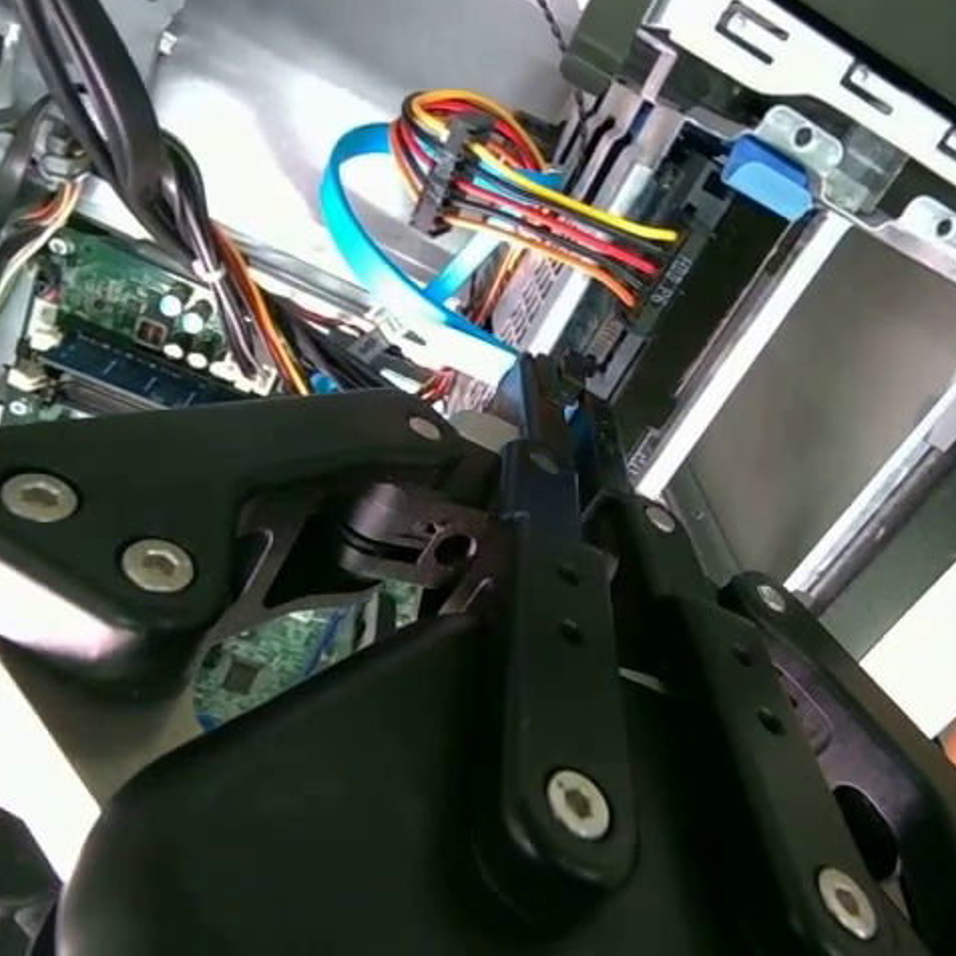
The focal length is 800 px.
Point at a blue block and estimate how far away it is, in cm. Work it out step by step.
Position in the image: (764, 173)
Endpoints: (730, 156), (812, 203)
Span in pixels = sqrt((812 - 730)**2 + (203 - 156)**2) = 95 px
True span ~ 1.8 cm
Distance from the camera = focal length * true span / span in pixels = 800 * 1.8 / 95 = 15.2 cm
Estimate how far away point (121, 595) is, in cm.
6.5
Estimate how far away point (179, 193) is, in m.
0.223
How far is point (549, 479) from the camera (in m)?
0.115
